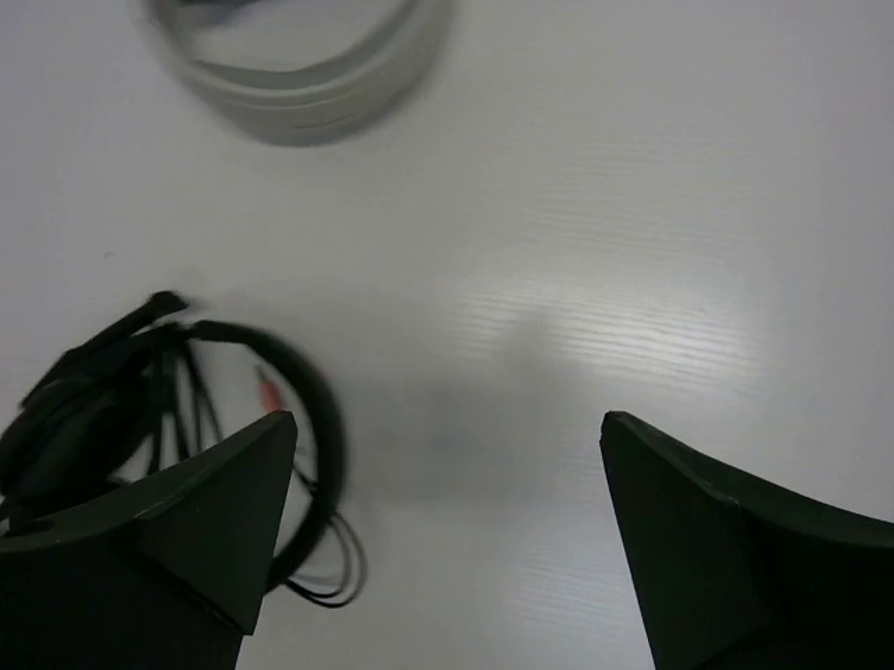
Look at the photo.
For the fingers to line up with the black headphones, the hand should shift 7.2 inches left.
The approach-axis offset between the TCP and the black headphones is 3.5 inches.
